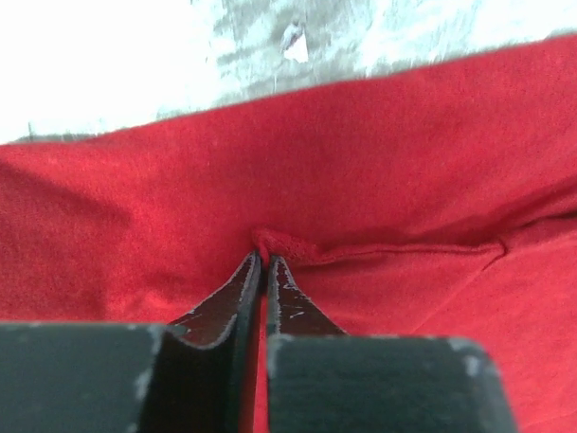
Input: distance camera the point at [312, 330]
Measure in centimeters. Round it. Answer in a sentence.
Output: From the viewpoint of this photo, the point at [312, 330] is 8 centimeters away.
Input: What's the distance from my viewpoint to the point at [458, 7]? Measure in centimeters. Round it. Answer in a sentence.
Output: Relative to the camera, the point at [458, 7] sits at a depth of 13 centimeters.
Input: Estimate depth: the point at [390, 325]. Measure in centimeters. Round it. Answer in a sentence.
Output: From the lens, the point at [390, 325] is about 17 centimeters away.
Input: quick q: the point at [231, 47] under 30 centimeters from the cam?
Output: Yes.
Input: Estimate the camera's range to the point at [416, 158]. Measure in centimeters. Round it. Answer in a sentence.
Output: The point at [416, 158] appears at a camera distance of 14 centimeters.
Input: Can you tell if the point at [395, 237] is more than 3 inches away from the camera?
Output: Yes.
